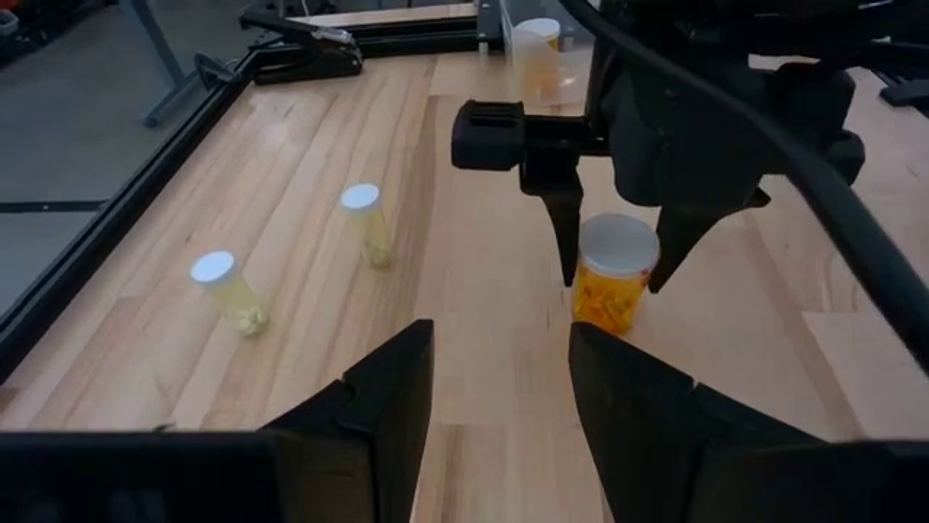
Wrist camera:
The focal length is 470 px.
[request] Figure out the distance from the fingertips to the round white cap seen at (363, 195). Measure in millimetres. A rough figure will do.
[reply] 235
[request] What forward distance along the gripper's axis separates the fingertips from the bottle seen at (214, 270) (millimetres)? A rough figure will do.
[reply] 167
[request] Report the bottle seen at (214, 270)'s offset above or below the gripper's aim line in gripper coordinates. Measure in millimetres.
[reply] down: 43
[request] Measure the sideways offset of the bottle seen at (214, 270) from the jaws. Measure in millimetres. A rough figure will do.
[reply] left: 163
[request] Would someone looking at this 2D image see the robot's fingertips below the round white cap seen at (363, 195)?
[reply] yes
